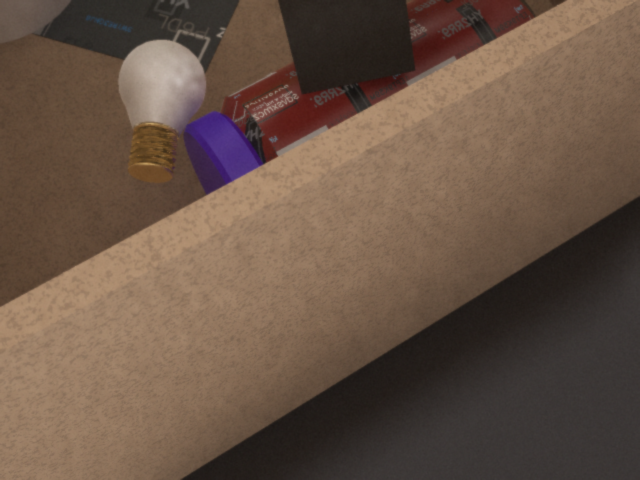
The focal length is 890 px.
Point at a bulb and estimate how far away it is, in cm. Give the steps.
Location: (159, 104)
Edges: (157, 40), (172, 177)
Apparent size = √((172 − 157)² + (177 − 40)²) = 138 px
Physical size ≈ 5.0 cm
Depth = focal length × physical size ÷ apparent size = 890 × 5.0 ÷ 138 = 32.2 cm
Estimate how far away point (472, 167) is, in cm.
23.7
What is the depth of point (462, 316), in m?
0.36
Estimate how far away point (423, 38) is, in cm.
32.9
